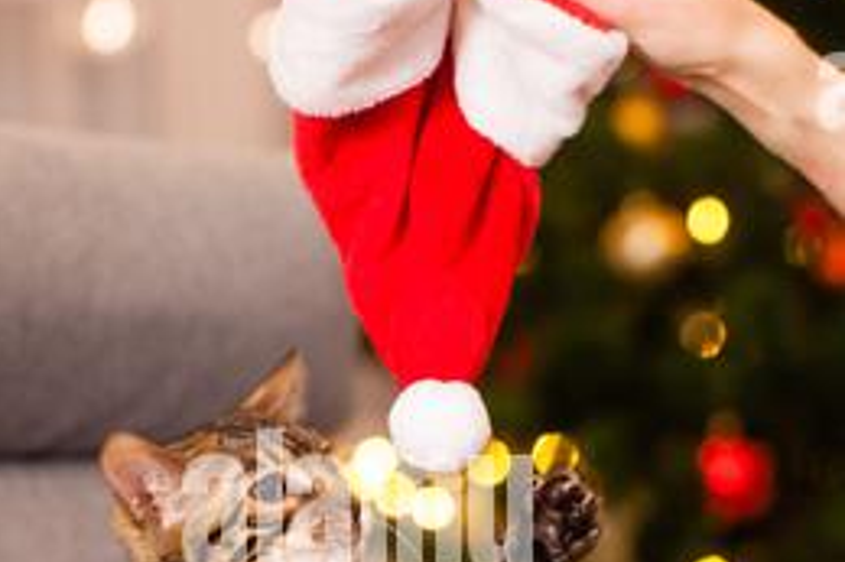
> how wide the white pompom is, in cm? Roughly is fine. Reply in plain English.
The physical width of the white pompom comes out to 5 cm.
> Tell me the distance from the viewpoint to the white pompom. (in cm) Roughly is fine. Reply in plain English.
The white pompom appears at a camera distance of 132 cm.
